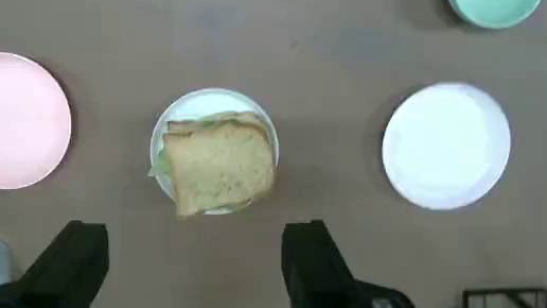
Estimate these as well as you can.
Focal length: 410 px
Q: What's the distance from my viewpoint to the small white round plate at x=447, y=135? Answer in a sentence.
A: The small white round plate at x=447, y=135 has a depth from the camera of 0.597 metres.
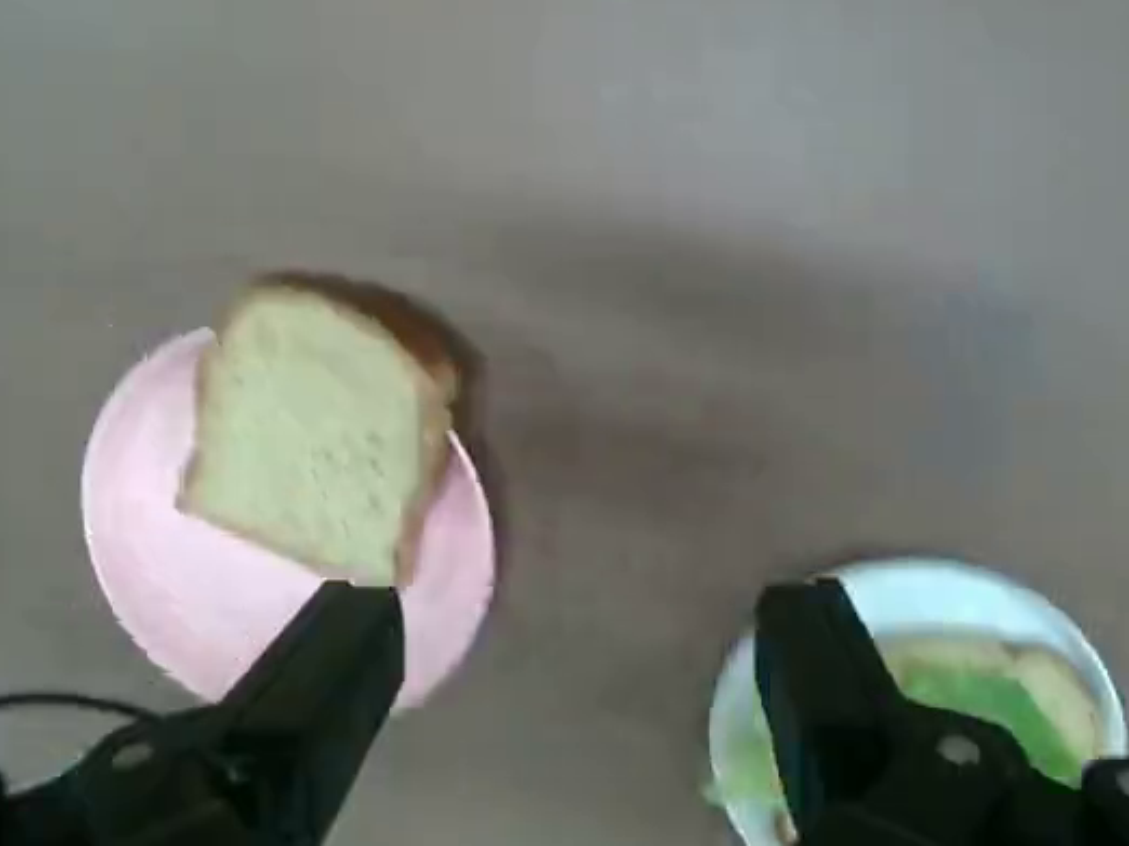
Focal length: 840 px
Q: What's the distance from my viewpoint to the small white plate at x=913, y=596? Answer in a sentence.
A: The small white plate at x=913, y=596 has a depth from the camera of 0.383 metres.
